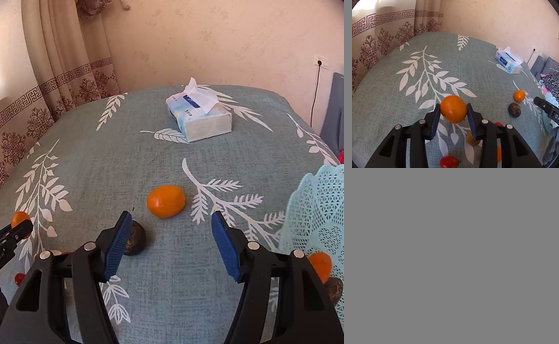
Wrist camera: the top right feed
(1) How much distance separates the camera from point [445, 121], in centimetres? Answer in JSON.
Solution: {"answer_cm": 13.9}
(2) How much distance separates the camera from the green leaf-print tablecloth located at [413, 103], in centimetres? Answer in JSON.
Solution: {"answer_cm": 14.7}
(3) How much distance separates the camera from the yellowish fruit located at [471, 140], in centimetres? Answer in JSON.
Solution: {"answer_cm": 10.7}
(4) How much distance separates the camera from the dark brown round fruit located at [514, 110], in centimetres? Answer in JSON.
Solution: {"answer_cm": 16.0}
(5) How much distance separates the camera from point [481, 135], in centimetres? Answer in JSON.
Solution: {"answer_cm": 6.1}
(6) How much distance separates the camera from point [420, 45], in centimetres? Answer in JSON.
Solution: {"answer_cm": 31.2}
